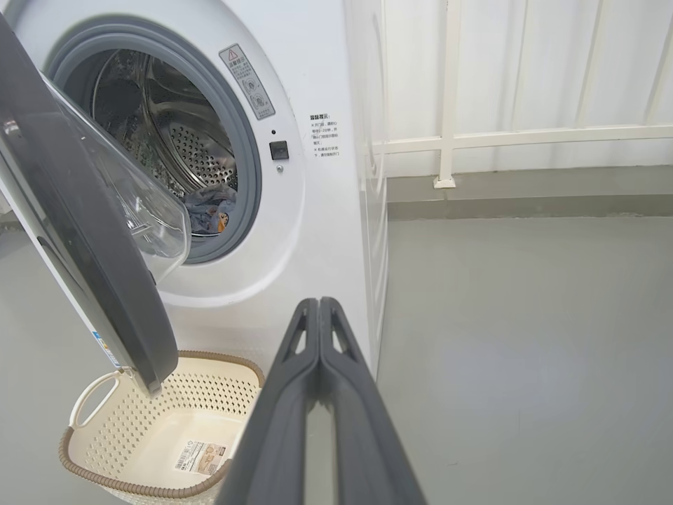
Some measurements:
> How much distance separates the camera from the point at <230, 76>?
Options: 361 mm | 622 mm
361 mm
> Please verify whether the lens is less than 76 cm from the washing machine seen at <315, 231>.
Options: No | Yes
Yes
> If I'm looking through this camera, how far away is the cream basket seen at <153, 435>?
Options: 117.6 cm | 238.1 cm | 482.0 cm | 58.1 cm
58.1 cm
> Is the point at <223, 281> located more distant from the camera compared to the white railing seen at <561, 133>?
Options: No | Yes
No
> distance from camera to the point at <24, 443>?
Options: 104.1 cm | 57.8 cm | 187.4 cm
57.8 cm
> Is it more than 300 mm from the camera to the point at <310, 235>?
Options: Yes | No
Yes
